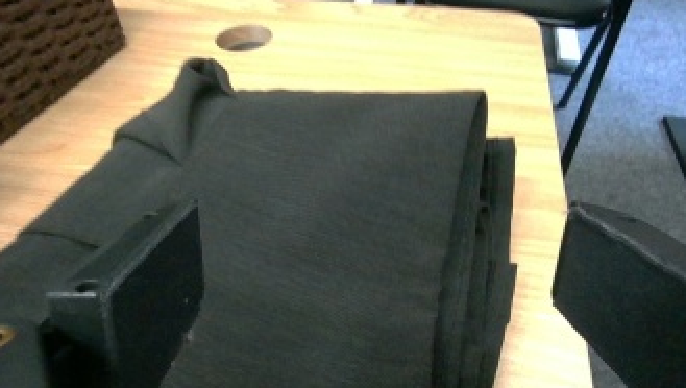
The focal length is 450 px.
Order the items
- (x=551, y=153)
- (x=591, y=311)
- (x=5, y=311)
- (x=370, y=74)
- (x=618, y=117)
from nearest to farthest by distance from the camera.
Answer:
1. (x=591, y=311)
2. (x=5, y=311)
3. (x=551, y=153)
4. (x=370, y=74)
5. (x=618, y=117)

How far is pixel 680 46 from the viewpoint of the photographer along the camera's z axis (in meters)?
1.534

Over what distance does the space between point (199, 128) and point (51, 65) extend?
0.618ft

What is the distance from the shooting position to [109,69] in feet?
1.202

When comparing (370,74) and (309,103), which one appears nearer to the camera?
(309,103)

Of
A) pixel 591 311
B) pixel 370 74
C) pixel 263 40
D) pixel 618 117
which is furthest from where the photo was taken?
pixel 618 117

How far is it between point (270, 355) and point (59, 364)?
0.329 ft

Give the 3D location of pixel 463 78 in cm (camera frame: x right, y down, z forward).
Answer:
(8.9, -8.5, 33.8)

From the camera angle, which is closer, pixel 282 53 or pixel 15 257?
pixel 15 257

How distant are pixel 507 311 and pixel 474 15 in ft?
1.018

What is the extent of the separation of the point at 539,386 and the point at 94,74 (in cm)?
37.5

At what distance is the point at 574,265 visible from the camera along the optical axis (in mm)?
87

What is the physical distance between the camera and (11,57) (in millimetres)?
295

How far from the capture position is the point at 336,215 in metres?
0.186

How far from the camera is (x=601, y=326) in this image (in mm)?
82

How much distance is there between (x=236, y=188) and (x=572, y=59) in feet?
4.932

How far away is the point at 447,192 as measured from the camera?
17.7 centimetres

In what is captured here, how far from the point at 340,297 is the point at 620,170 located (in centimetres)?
118.9

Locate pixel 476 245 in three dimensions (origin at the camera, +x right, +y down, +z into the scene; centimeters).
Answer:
(5.5, 2.1, 19.0)

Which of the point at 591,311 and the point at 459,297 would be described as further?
the point at 459,297

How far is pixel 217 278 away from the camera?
0.577 ft

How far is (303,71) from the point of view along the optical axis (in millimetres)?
353

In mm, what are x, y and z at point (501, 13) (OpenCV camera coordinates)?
(142, -161, 412)
